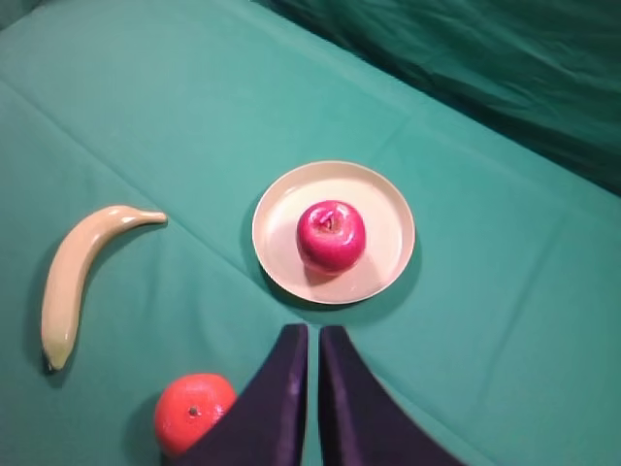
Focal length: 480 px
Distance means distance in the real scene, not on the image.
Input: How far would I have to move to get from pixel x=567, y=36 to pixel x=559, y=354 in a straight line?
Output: About 34.0 cm.
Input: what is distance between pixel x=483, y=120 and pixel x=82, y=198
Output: About 52.9 cm.
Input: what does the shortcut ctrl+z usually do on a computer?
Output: undoes the last action
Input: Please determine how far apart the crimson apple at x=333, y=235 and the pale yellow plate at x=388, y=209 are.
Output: About 11.7 cm.
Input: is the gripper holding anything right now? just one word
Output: no
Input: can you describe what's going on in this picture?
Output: a pale plate with a pinkish-red apple on it sits near the middle of a green surface. a banana-shaped item lies off to the left, and a round red fruit is near the bottom. the dark fingers of a gripper poke in from the bottom edge.
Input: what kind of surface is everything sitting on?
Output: it's all on a smooth green surface that looks like a cloth.
